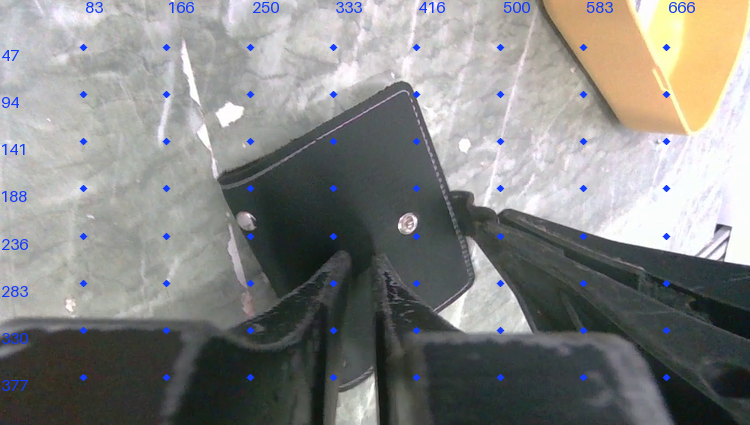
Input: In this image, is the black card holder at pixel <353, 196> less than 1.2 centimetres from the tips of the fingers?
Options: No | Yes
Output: No
